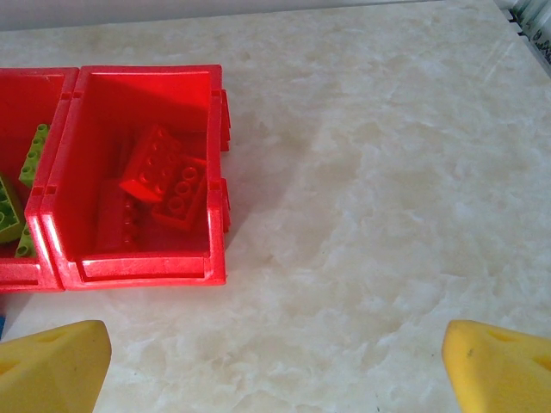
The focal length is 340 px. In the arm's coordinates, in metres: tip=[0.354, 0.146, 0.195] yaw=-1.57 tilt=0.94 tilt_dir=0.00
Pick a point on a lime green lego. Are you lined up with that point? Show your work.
Lime green lego: at (29, 168)
Where the gripper would land if it went straight down: (274, 370)
Gap right in the image ≈ -0.221 m
Gap up in the image ≈ 0.164 m
Image right, in the arm's axes = (cos(yaw), sin(yaw)) = (cos(-1.57), sin(-1.57)) = (0.001, -1.000)
Image up, in the arm's axes = (-sin(yaw), cos(yaw)) = (1.000, 0.001)
Move = gap right × image right + gap up × image up = -0.221 × (0.001, -1.000) + 0.164 × (1.000, 0.001) = (0.164, 0.221) m
New position = tip + move = (0.354, 0.146) + (0.164, 0.221) = (0.518, 0.367) m
Length of the move = √(0.164² + 0.221²) = 0.275 m
Lined up (within 0.02 m)? 0.275 ≥ 0.02, so no
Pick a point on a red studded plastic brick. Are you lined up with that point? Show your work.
Red studded plastic brick: at (153, 161)
Where the gripper would land if it went straight down: (274, 370)
Gap right in the image ≈ -0.101 m
Gap up in the image ≈ 0.156 m
Image right, in the arm's axes = (cos(yaw), sin(yaw)) = (cos(-1.57), sin(-1.57)) = (0.001, -1.000)
Image up, in the arm's axes = (-sin(yaw), cos(yaw)) = (1.000, 0.001)
Move = gap right × image right + gap up × image up = -0.101 × (0.001, -1.000) + 0.156 × (1.000, 0.001) = (0.156, 0.101) m
New position = tip + move = (0.354, 0.146) + (0.156, 0.101) = (0.510, 0.247) m
Length of the move = √(0.156² + 0.101²) = 0.186 m
Lined up (within 0.02 m)? 0.186 ≥ 0.02, so no
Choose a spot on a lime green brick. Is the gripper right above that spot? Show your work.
Lime green brick: at (26, 249)
Where the gripper would land if it went straight down: (274, 370)
Gap right in the image ≈ -0.202 m
Gap up in the image ≈ 0.087 m
Image right, in the arm's axes = (cos(yaw), sin(yaw)) = (cos(-1.57), sin(-1.57)) = (0.001, -1.000)
Image up, in the arm's axes = (-sin(yaw), cos(yaw)) = (1.000, 0.001)
Move = gap right × image right + gap up × image up = -0.202 × (0.001, -1.000) + 0.087 × (1.000, 0.001) = (0.087, 0.202) m
New position = tip + move = (0.354, 0.146) + (0.087, 0.202) = (0.441, 0.348) m
Length of the move = √(0.087² + 0.202²) = 0.220 m
Lined up (within 0.02 m)? 0.220 ≥ 0.02, so no
